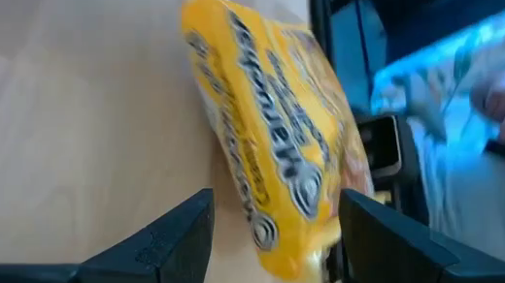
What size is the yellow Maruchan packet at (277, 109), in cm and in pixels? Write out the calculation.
Real span ~ 11.9 cm
Opposite edges: (240, 6), (327, 246)
Span in pixels = sqrt((327 - 240)**2 + (246 - 6)**2) = 255 px
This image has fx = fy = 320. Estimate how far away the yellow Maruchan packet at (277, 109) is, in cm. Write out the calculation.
Depth = focal length * real span / span in pixels = 320 * 11.9 / 255 = 14.9 cm
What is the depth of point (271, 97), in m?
0.140
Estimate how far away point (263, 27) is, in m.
0.161
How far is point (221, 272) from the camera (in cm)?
15.4
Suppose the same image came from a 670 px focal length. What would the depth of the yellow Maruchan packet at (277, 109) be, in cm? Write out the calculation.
Depth = focal length * real span / span in pixels = 670 * 11.9 / 255 = 31.3 cm
